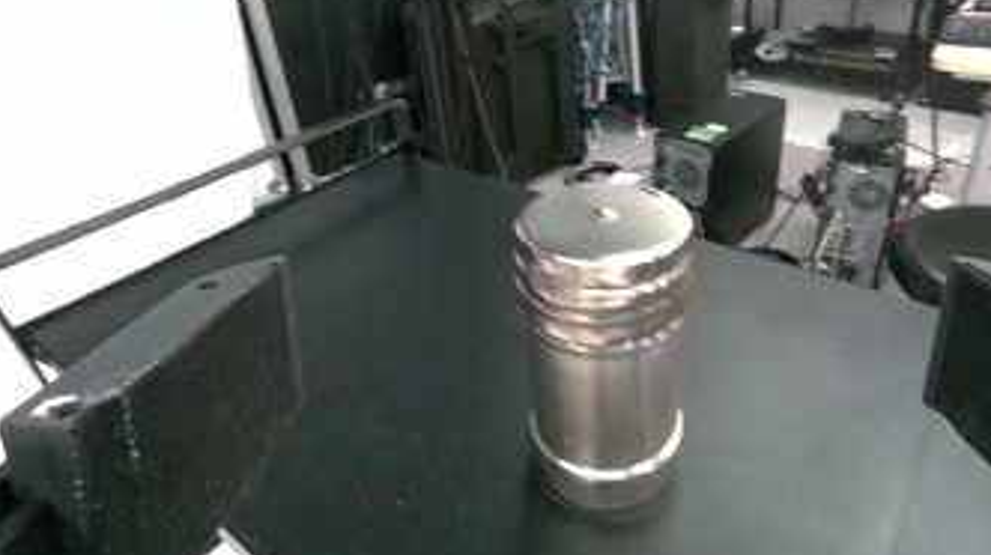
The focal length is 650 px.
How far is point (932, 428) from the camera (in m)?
0.191
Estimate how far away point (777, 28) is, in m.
3.096
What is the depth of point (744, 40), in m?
2.998
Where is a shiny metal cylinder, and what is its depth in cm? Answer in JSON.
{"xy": [601, 255], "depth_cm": 13.8}
